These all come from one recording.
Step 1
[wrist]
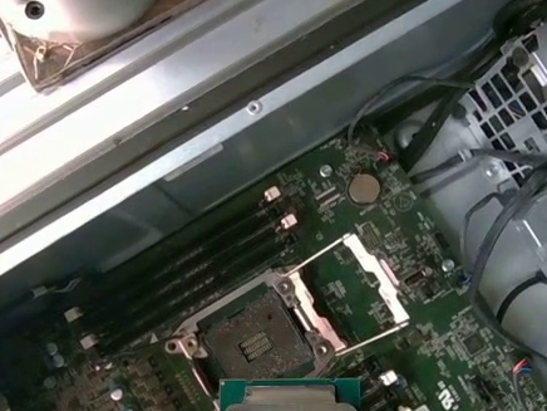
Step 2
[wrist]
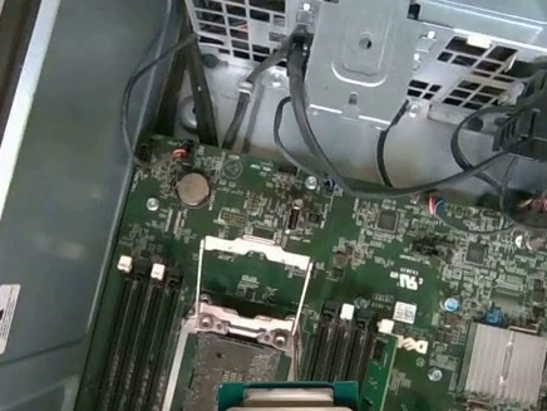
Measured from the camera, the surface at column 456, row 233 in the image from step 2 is thirty-one centimetres away.
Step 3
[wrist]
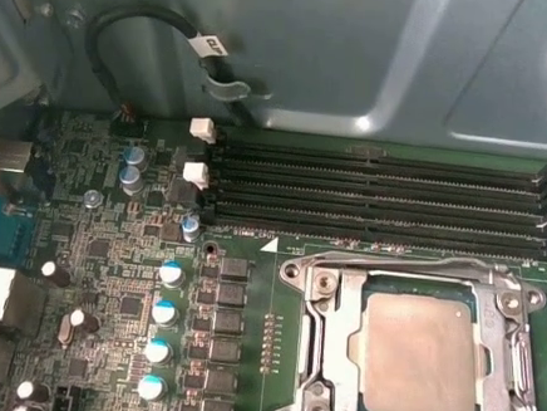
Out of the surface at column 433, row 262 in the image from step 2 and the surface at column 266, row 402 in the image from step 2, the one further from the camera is the surface at column 433, row 262 in the image from step 2.
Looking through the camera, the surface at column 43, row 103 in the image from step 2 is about twenty centimetres away.
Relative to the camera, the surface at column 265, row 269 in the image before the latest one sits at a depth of thirty-one centimetres.
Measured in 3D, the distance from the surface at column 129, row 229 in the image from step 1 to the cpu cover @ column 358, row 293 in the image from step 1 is fifteen centimetres.
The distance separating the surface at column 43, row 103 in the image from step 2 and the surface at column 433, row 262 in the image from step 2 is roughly twenty-three centimetres.
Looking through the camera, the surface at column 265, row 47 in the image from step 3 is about eighteen centimetres away.
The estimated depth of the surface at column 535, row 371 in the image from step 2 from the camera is twenty-nine centimetres.
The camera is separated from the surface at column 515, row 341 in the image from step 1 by thirty-one centimetres.
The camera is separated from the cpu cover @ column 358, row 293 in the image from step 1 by thirty-two centimetres.
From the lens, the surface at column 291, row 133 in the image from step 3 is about twenty-two centimetres away.
